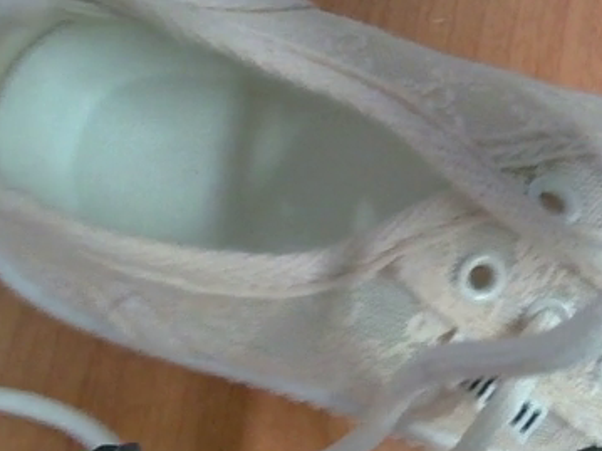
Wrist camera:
Operator: What is the distance between pixel (x=451, y=17) and pixel (x=435, y=93), measured point to point, in meters? Tell me briefly.
Robot: Measured in 3D, the distance from pixel (x=451, y=17) to pixel (x=435, y=93) is 0.097m.
Operator: Depth to pixel (x=451, y=17), please. [meters] Tell me briefly.
Robot: Pixel (x=451, y=17) lies at roughly 0.190m from the camera.
Operator: Pixel (x=443, y=49) to pixel (x=108, y=259), how far, in meters? Tell me briefly.
Robot: The distance from pixel (x=443, y=49) to pixel (x=108, y=259) is 0.125m.
Operator: How far apart are pixel (x=502, y=314) and pixel (x=307, y=404) in real space, point to point, in meters? Tell me briefly.
Robot: As the crow flies, pixel (x=502, y=314) to pixel (x=307, y=404) is 0.073m.
